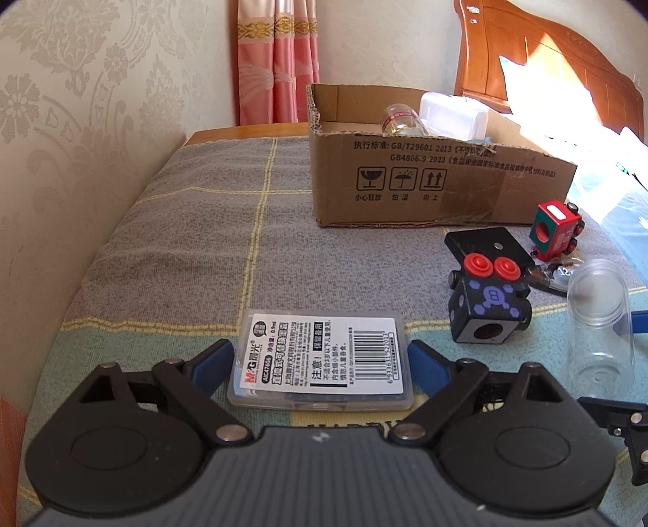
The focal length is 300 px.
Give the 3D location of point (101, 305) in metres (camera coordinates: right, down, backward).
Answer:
(-0.152, 0.023, -0.169)

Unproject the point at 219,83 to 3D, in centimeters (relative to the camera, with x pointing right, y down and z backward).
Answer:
(-23.5, -44.1, -57.9)

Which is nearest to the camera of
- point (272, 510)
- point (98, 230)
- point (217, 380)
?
point (272, 510)

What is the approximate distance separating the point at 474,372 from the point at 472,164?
6.80 inches

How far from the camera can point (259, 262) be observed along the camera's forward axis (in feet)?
0.673

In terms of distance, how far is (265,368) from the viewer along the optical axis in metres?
0.139

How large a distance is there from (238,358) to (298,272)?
7.7cm

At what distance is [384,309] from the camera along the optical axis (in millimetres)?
179

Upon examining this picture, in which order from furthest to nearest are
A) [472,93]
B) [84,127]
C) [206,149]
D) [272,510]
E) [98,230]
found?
[472,93] > [206,149] > [98,230] > [84,127] > [272,510]

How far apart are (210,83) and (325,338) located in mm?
606

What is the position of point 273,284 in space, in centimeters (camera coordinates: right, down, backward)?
(-2.9, 0.8, -19.2)

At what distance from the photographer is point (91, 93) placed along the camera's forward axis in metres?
0.170

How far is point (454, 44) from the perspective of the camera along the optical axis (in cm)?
104.3

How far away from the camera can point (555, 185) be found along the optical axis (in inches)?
8.19

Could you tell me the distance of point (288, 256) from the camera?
211 millimetres

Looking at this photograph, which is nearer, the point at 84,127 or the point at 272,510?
the point at 272,510

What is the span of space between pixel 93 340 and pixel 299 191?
21.2 centimetres

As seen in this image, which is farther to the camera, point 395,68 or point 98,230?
point 395,68

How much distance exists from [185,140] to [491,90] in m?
1.336

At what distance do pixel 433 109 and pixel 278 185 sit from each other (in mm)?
227

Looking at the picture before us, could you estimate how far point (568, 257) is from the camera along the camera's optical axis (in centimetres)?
21.7

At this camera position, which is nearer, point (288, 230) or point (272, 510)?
point (272, 510)

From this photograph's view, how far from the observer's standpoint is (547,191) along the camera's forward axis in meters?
0.214
